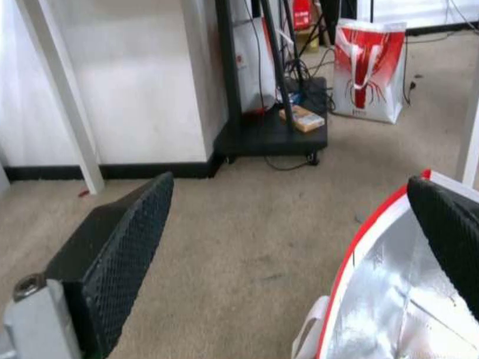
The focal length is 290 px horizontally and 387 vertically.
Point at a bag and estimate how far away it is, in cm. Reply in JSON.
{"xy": [368, 53], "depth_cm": 117.0}
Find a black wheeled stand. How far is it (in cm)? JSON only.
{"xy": [247, 135], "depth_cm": 109.5}
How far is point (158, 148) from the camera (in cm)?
104.5
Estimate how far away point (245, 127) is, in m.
1.147
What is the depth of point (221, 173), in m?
1.059
